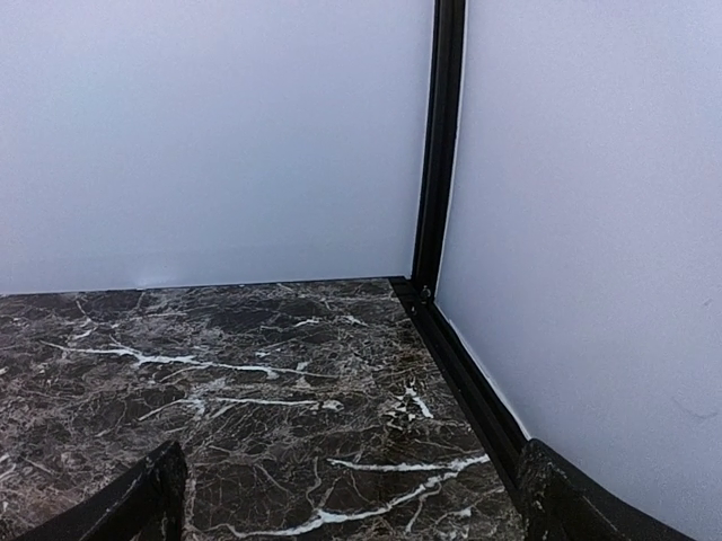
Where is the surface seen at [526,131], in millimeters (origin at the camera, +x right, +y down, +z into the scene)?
(160, -128, 312)

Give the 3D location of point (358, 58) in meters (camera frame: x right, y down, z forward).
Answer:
(0.009, -0.257, 0.418)

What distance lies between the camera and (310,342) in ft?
1.237

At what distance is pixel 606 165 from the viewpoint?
0.222 metres

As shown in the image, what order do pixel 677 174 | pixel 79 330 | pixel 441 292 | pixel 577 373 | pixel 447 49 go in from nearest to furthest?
pixel 677 174, pixel 577 373, pixel 79 330, pixel 447 49, pixel 441 292

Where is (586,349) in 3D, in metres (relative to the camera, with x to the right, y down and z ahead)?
(0.178, 0.059, 0.251)

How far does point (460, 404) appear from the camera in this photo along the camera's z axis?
32.2 centimetres

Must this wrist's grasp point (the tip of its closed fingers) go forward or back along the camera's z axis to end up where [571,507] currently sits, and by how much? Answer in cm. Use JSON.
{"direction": "back", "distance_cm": 2.9}

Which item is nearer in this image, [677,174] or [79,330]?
[677,174]

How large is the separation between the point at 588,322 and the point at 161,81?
498 mm

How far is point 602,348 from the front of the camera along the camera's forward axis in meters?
0.233

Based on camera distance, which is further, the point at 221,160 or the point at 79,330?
the point at 221,160

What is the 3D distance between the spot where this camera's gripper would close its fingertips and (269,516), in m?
0.159

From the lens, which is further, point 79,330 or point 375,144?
point 375,144

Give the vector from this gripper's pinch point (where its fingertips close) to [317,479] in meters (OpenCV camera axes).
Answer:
(-0.023, 0.088, 0.141)

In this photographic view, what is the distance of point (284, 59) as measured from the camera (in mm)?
403

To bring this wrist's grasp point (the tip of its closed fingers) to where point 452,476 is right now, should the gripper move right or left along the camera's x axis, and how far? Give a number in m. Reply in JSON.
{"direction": "right", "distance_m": 0.071}

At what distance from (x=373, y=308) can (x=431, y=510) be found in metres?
0.254

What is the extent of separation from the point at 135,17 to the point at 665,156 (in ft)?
1.729

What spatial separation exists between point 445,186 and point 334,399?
31.1 centimetres

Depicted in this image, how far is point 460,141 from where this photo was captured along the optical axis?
445 mm

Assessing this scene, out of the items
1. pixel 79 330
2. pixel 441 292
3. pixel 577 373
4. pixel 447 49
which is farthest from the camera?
pixel 441 292

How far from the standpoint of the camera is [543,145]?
29.2 centimetres

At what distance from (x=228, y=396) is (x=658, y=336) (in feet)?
1.050

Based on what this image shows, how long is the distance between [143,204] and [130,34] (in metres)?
0.217

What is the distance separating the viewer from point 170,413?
27.6cm

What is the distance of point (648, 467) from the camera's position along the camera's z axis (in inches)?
6.97
